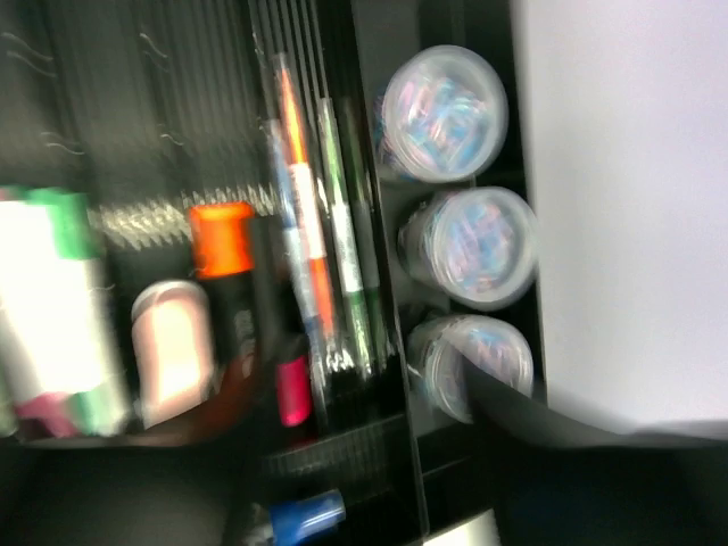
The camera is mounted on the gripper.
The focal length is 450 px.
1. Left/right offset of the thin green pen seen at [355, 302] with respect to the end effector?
left by 0.8 centimeters
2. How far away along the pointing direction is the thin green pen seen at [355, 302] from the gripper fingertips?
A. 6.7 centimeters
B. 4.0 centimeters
A
